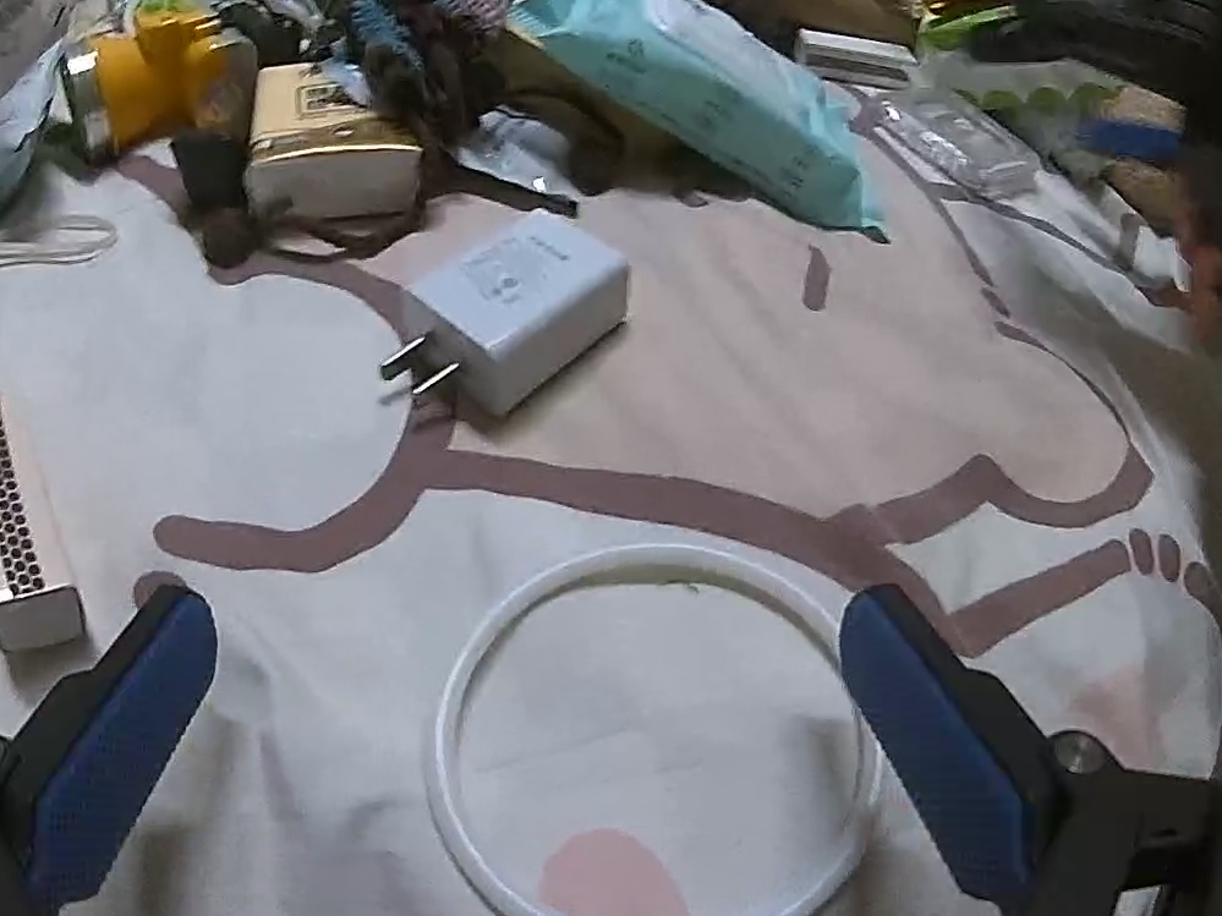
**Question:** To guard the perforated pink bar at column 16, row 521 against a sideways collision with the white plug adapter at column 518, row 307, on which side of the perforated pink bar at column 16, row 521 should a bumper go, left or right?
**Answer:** right

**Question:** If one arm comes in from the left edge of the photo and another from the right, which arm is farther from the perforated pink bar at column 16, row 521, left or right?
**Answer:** right

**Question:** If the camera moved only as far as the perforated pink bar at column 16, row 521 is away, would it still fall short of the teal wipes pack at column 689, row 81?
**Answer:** yes

